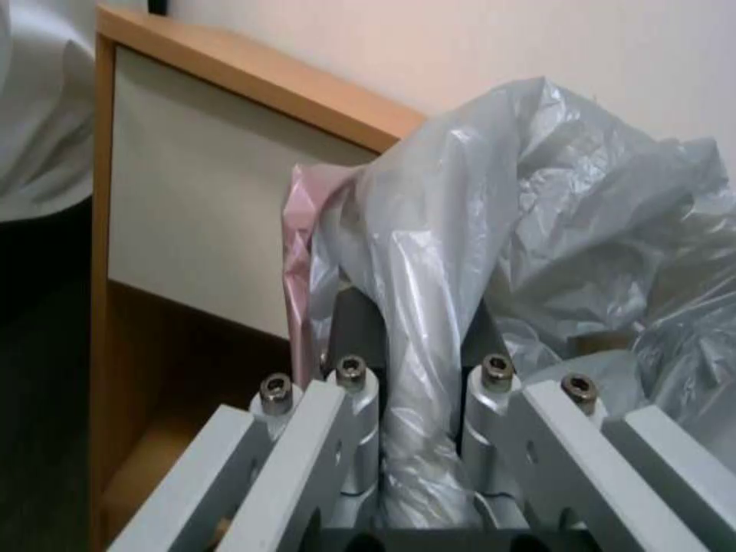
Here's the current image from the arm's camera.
Operator: Let me check the distance from the spot at pixel (418, 86) to the spot at pixel (620, 510). Report lengths in cm.
Robot: 58.2 cm
Operator: The spot at pixel (338, 408) — depth in cm?
Robot: 8.2 cm
Operator: Which sits in front relative to the camera, the spot at pixel (418, 86) or the spot at pixel (512, 171)?
Robot: the spot at pixel (512, 171)
Operator: Estimate depth: the spot at pixel (330, 136). Report lengths in cm.
Robot: 28.2 cm
